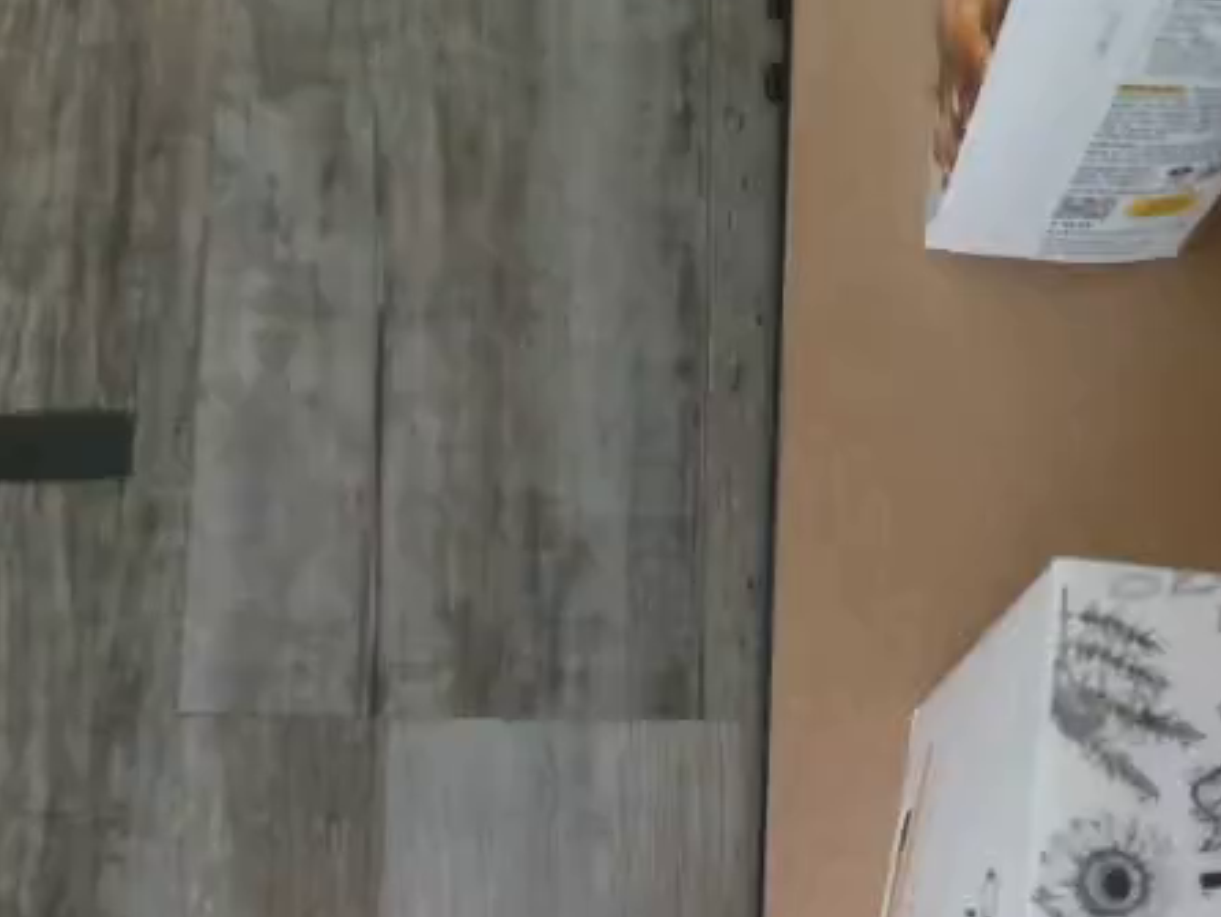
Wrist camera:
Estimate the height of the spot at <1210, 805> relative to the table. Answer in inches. Its height is 7.3 inches.
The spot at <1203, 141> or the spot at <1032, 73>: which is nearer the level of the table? The spot at <1203, 141> is lower.
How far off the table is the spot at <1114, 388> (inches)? It's 0.0 inches up.
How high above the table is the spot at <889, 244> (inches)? It's 0.0 inches up.
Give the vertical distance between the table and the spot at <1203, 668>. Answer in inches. It's 7.2 inches up.
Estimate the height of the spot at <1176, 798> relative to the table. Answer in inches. Its height is 7.3 inches.
